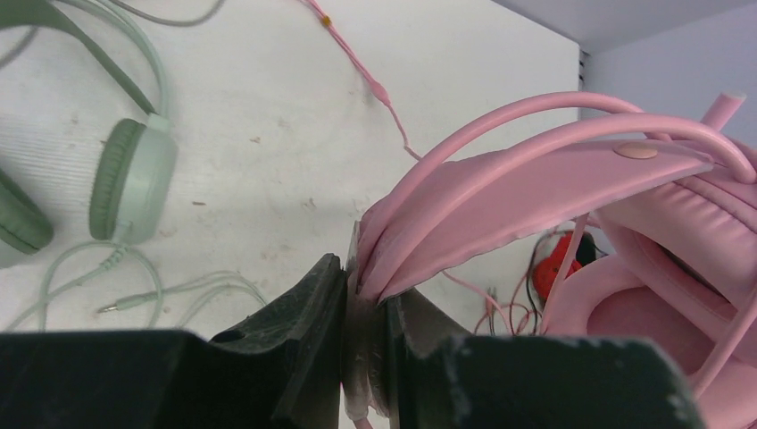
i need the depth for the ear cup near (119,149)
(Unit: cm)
28.1 centimetres
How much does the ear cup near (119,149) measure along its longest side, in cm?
9.6 centimetres
